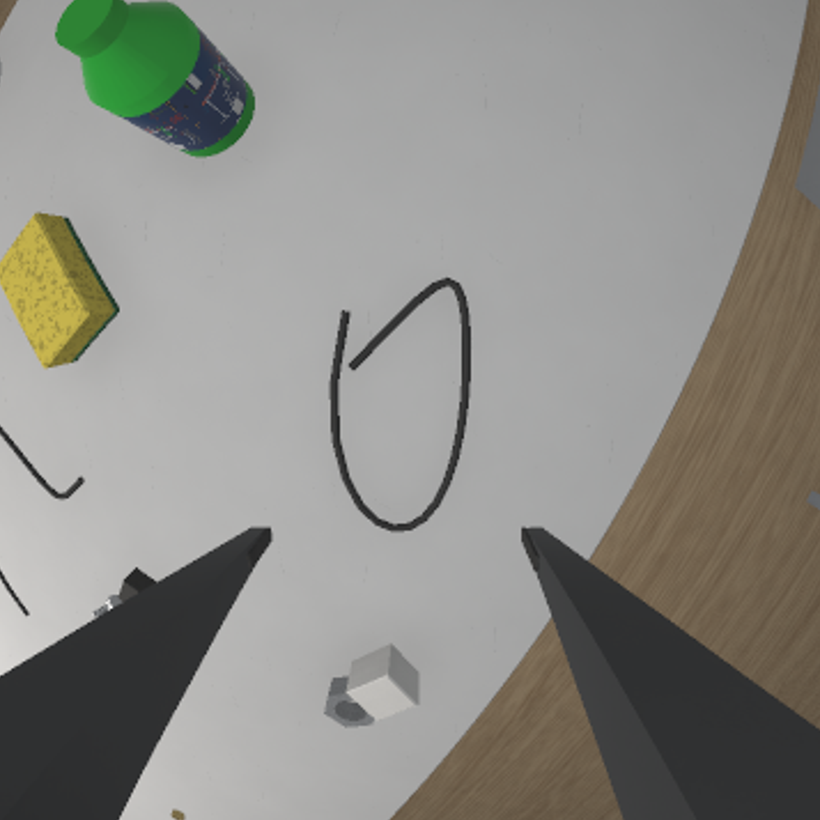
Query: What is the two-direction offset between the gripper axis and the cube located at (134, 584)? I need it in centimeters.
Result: 20.7 centimeters to the left; 11.6 centimeters down
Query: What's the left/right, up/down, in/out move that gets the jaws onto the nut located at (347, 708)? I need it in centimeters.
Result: 5.4 centimeters to the left; 22.7 centimeters down; 15.5 centimeters forward
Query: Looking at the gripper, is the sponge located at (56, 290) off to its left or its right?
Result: Left
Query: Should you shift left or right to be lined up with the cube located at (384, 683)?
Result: Left
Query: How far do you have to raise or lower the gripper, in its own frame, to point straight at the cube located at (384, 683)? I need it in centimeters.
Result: 16.8 centimeters down
